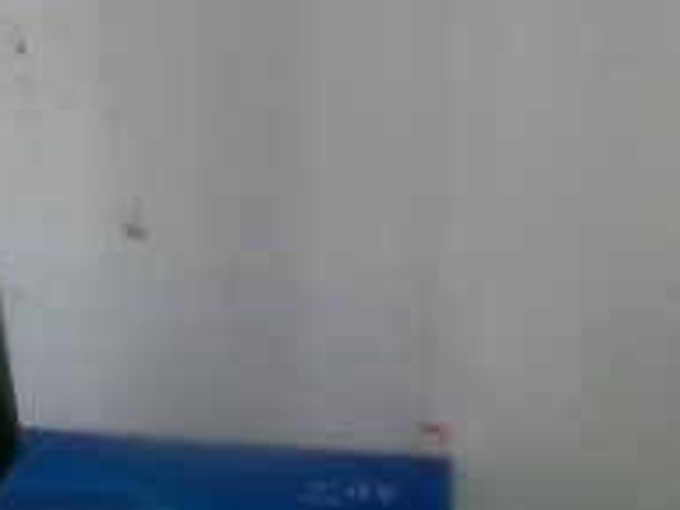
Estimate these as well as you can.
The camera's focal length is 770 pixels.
Operator: how far away is the surface at [267, 58] from the camera in this shot
Robot: 10.3 inches
Operator: how far away is the surface at [12, 476] from the camera in this shot
Robot: 10.8 inches
Operator: What's the camera depth reading for the surface at [217, 345]?
Robot: 11.5 inches
Operator: Q: distance between the surface at [405, 497] and the surface at [582, 15]?
Robot: 6.6 inches
Operator: I want the one farther from the camera, the surface at [564, 200] or the surface at [136, 437].
Robot: the surface at [136, 437]
Operator: The surface at [582, 15] is how far from the camera?
Robot: 9.7 inches
Operator: camera to the surface at [405, 497] distance pls
Robot: 10.4 inches
Operator: Kindly provide the distance between the surface at [564, 200] and the surface at [267, 58].
Robot: 4.4 inches
